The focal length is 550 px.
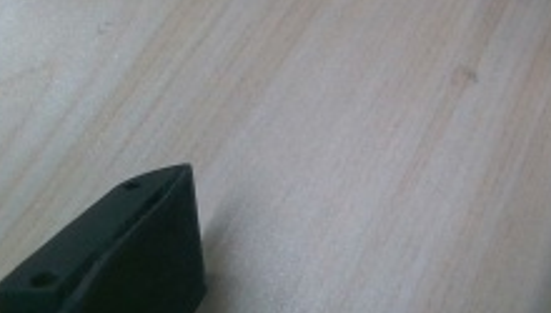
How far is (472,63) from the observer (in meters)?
0.12

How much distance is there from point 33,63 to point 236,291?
74 mm

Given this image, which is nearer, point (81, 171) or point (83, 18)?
point (81, 171)

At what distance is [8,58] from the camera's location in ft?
0.45

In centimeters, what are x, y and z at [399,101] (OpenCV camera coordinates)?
(2.8, -1.2, 11.8)

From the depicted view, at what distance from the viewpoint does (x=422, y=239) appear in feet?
0.34

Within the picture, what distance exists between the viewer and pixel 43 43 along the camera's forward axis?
5.47 inches

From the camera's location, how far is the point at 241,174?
115mm

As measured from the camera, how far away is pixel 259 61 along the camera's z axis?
0.420ft

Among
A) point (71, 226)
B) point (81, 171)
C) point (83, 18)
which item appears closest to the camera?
point (71, 226)

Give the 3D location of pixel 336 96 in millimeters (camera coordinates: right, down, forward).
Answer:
(14, -13, 121)

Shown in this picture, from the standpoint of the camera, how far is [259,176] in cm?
11.4

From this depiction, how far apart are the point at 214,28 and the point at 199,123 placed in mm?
27

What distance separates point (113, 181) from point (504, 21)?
0.10m

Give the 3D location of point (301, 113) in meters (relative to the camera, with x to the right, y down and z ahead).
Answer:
(0.006, -0.009, 0.120)

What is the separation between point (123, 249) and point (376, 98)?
0.07 metres

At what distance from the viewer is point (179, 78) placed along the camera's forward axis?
0.422 ft

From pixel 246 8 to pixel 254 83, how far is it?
23 millimetres

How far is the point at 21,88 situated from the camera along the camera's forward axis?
13.3 centimetres

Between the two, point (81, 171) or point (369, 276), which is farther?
point (81, 171)

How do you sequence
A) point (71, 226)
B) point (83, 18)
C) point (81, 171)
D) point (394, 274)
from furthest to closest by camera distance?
point (83, 18), point (81, 171), point (394, 274), point (71, 226)

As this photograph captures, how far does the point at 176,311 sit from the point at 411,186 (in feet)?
0.17

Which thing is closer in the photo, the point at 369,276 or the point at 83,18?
the point at 369,276
